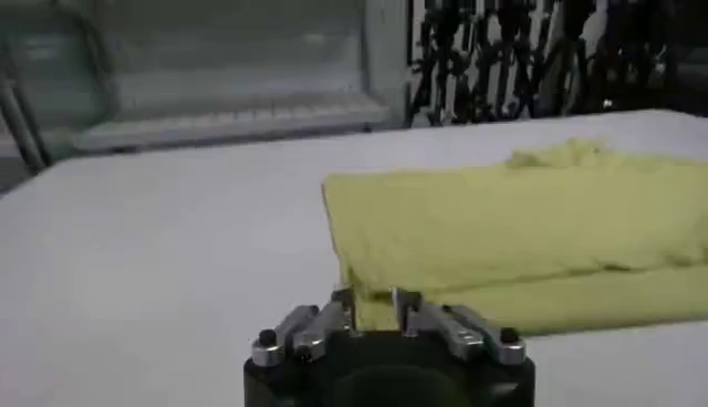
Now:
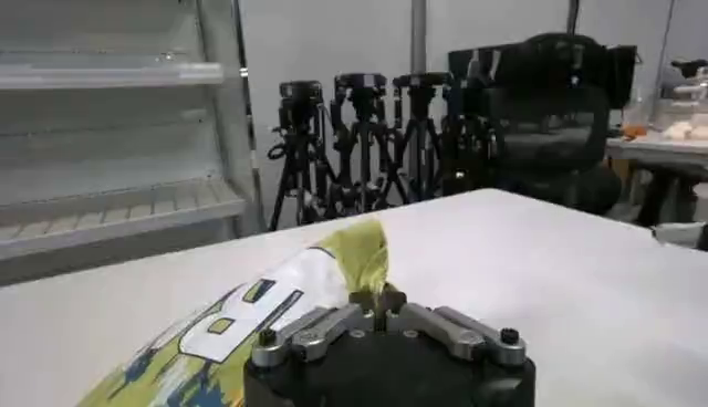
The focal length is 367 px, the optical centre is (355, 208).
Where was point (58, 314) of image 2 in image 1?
[297, 162]
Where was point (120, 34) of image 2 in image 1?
out of view
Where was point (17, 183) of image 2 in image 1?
[205, 81]
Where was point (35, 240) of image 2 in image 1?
[231, 125]
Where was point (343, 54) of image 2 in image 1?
out of view
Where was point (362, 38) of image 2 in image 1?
out of view
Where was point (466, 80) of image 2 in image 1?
out of view
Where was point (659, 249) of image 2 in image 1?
out of view
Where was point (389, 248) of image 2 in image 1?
[555, 147]
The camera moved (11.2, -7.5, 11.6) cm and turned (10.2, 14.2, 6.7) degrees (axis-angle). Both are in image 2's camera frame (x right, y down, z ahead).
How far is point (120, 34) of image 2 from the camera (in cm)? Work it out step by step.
Match in image 1: out of view, so can't triangulate
Depth by eye ≈ 114.7 cm
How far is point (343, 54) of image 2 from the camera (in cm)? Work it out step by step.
Match in image 1: out of view, so can't triangulate
Depth by eye ≈ 170.0 cm
